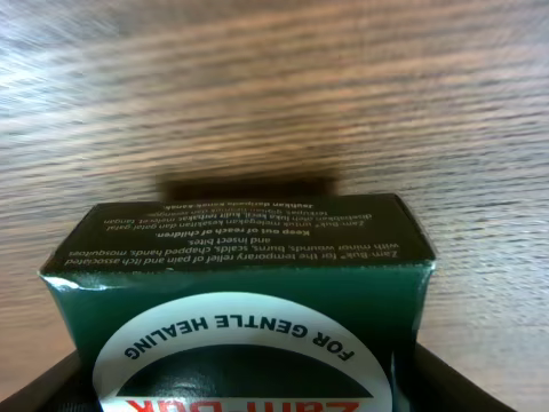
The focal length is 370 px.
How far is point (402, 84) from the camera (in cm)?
8.1
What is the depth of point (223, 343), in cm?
6.4
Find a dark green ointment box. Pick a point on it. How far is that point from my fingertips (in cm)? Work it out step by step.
Where the fingertips would meet: pixel (261, 341), depth: about 9.5 cm
Dark green ointment box: pixel (240, 302), depth: about 6.0 cm
Ahead = object depth - fingertip depth = 6.0 - 9.5 = -3.5 cm
Right of the fingertips: about -0.3 cm
Down from the fingertips: about -1.9 cm
Total distance = sqrt(ahead^2 + right^2 + down^2) = sqrt((-3.5)^2 + (-0.3)^2 + (-1.9)^2) = 4.0 cm
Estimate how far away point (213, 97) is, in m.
0.084
